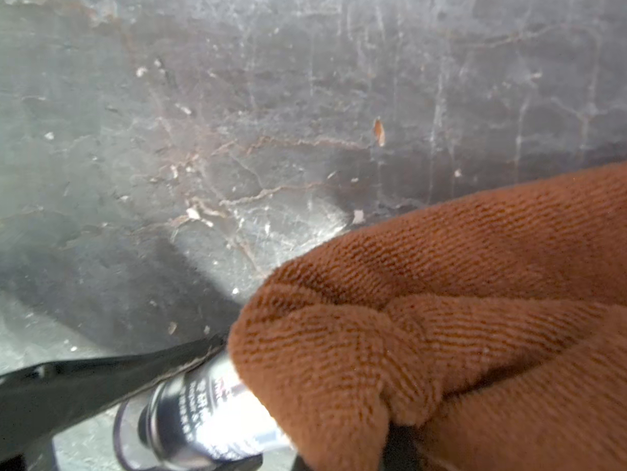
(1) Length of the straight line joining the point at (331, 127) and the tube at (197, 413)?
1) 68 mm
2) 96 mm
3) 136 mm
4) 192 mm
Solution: 2
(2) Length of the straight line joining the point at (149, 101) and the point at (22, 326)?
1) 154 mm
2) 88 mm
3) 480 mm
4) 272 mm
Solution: 1
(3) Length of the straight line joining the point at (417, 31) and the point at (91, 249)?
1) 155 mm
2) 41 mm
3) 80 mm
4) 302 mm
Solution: 1
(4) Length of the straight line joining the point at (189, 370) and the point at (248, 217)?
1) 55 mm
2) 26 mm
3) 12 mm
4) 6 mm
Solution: 1
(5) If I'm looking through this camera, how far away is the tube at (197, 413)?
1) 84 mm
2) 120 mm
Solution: 2
